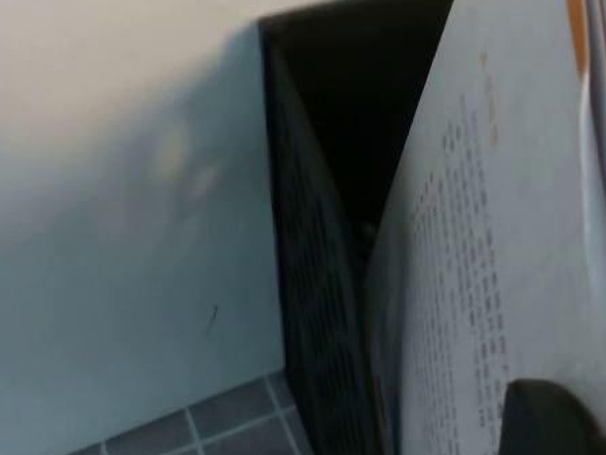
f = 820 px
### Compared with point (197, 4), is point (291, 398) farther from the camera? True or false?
True

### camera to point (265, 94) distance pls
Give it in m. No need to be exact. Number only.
0.32

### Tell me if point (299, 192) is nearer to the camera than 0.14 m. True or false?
False

